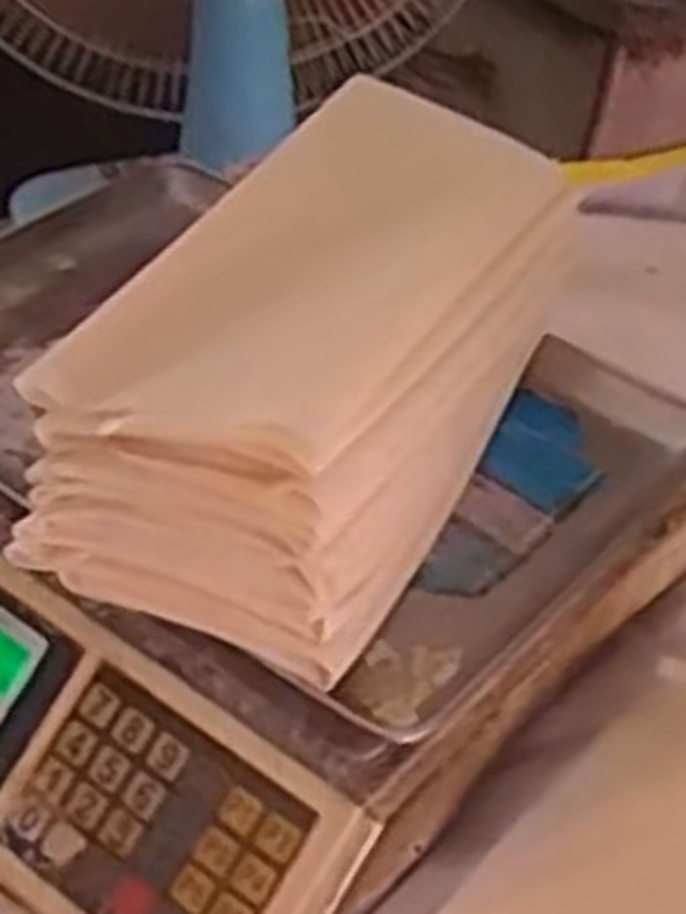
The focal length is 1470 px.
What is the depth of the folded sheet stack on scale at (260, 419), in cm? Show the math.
Opposite edges: (399, 87), (137, 612)
Physical size ~ 22.9 cm
Size in pixels = sqrt((399 - 137)**2 + (612 - 87)**2) = 587 px
Depth = focal length * physical size / size in pixels = 1470 * 22.9 / 587 = 57.3 cm
